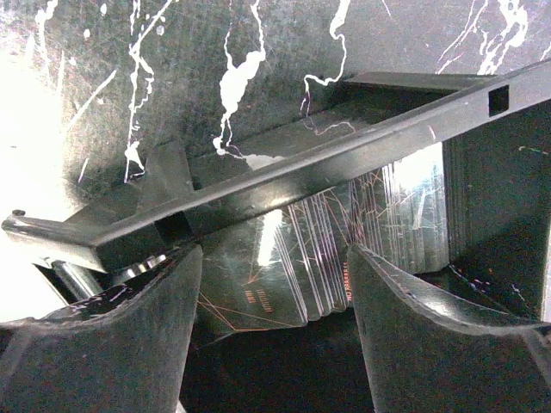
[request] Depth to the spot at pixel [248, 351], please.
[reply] ~17.8 centimeters
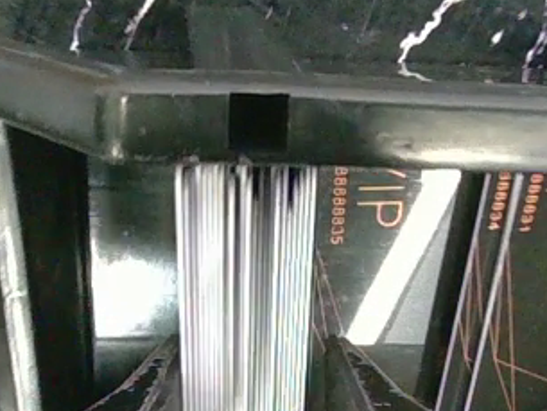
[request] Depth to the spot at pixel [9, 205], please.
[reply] ~11.3 centimeters
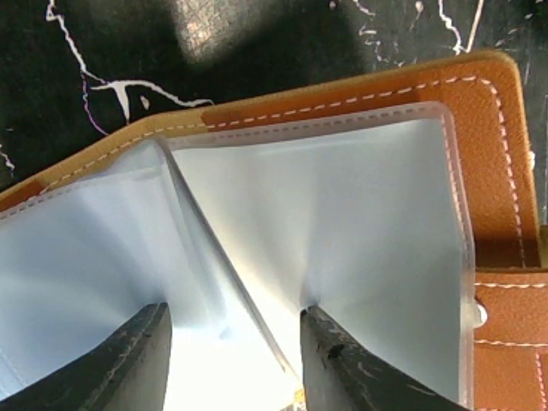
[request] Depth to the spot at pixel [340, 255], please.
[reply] ~12.5 centimeters
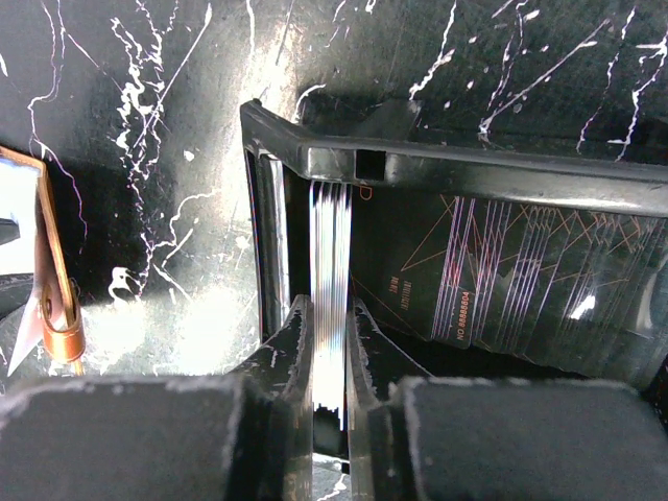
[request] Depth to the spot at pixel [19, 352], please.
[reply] ~20.5 centimeters
